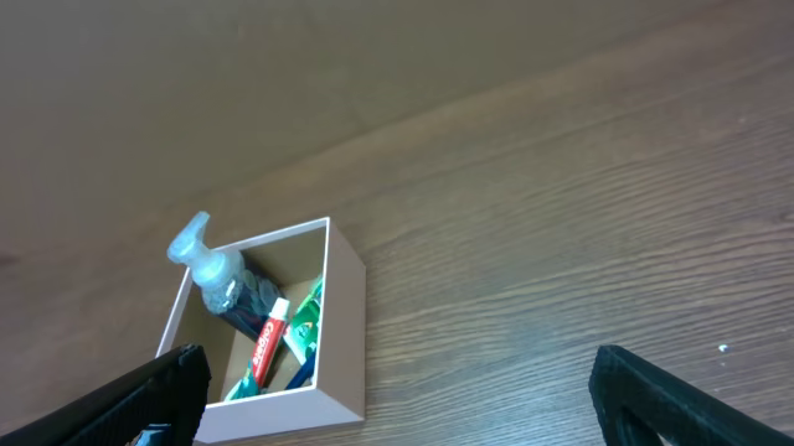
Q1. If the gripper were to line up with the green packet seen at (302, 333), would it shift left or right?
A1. Left

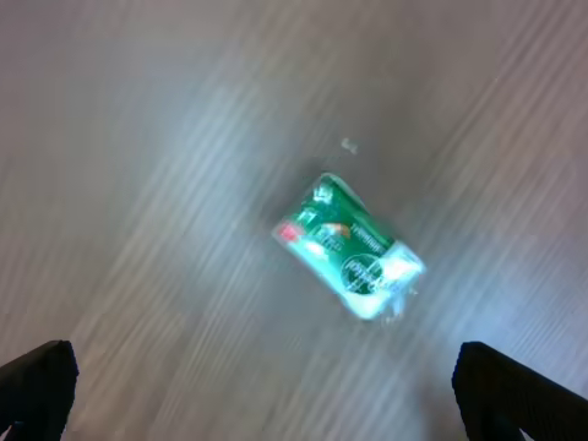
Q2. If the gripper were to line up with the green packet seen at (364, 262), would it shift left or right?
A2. Right

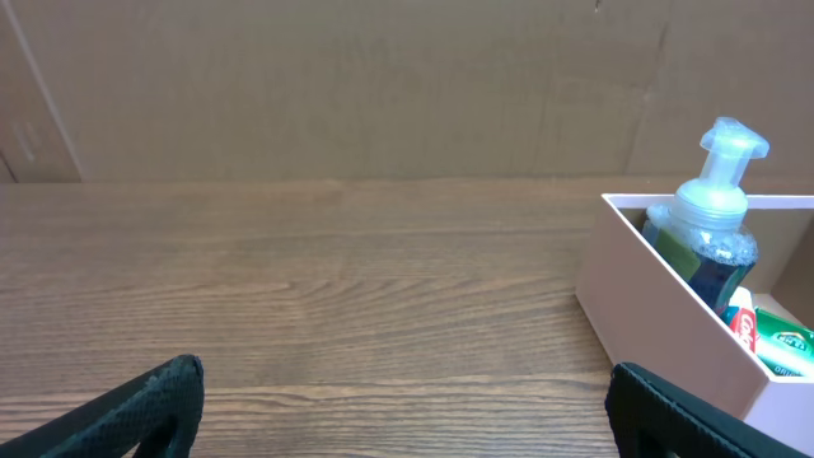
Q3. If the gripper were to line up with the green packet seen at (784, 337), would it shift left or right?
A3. Right

